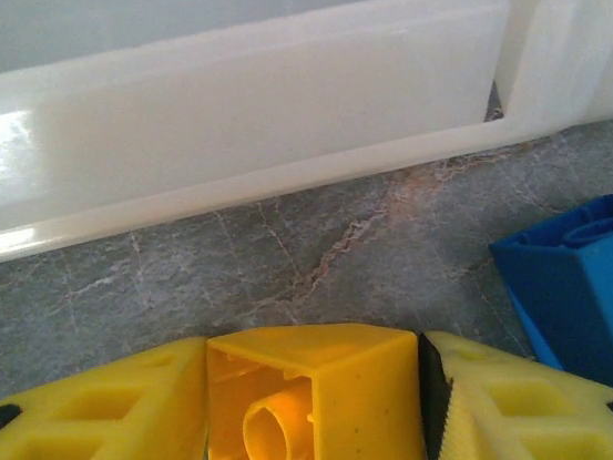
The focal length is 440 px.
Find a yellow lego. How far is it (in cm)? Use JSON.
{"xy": [305, 392], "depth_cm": 7.5}
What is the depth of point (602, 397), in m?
0.06
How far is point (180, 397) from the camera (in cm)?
7.1
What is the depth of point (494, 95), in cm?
6.5
